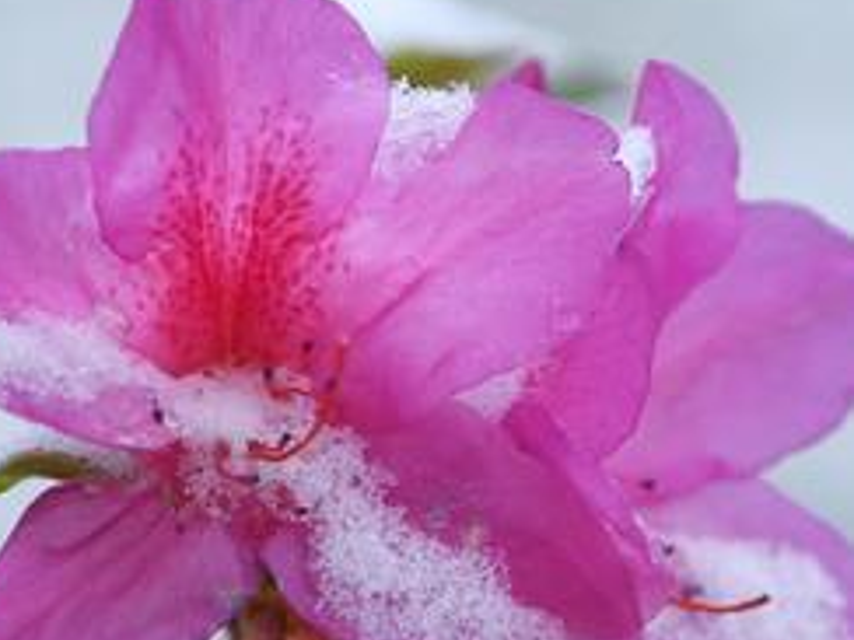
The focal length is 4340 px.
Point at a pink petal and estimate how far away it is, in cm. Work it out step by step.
Pixel: (649, 264)
Endpoints: (582, 449), (708, 96)
Span in the image = √((708 - 582)² + (449 - 96)²) = 375 px
Physical span ≈ 2.9 cm
Distance = focal length · physical span / span in the image = 4340 · 2.9 / 375 = 33.6 cm
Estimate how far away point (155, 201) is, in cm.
33.5
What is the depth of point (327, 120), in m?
0.33
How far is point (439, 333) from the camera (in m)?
0.33
